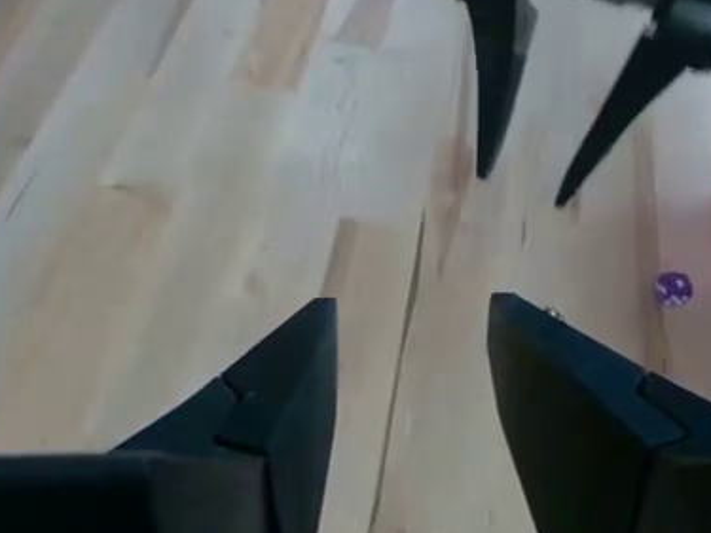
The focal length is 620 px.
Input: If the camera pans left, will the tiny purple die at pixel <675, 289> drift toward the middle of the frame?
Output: no
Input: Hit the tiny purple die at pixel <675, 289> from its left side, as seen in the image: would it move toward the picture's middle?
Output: no
